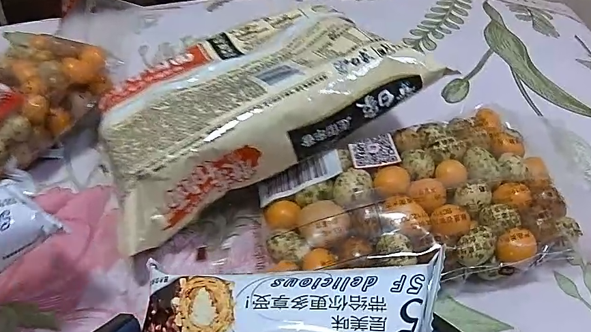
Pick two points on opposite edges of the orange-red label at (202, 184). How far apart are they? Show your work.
Real size ≈ 4.3 cm
Edge pixels: (167, 206), (260, 151)
Apparent size = √((260 - 167)² + (206 - 151)²) = 108 px
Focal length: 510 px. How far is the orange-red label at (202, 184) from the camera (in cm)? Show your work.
Depth = focal length · real size / apparent size = 510 · 4.3 / 108 = 20.3 cm
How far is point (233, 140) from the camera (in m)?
0.197
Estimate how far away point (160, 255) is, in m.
0.222
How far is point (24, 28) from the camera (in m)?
0.472
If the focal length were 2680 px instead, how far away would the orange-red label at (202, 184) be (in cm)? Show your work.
Depth = focal length · real size / apparent size = 2680 · 4.3 / 108 = 106.7 cm
